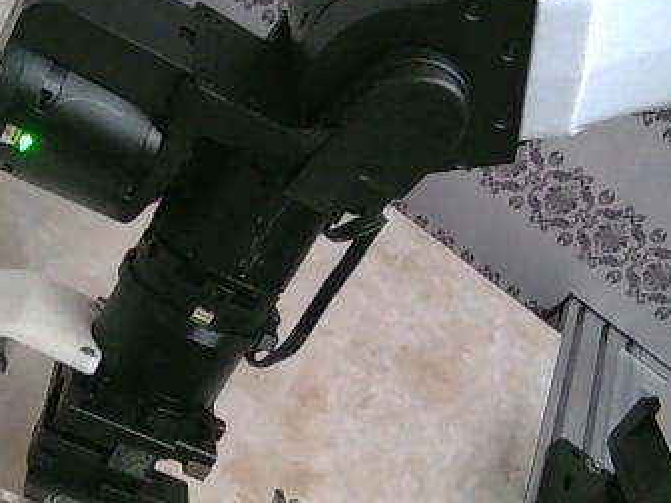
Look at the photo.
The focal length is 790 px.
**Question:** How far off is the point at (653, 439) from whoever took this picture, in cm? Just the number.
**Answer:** 47.2

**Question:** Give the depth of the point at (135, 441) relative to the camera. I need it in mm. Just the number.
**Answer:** 276

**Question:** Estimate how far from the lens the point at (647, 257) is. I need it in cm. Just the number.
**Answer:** 76.5

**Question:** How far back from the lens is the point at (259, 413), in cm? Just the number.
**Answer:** 49.4

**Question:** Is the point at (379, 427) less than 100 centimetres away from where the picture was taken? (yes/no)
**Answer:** yes

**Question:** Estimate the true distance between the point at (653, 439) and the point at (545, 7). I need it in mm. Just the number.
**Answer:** 337

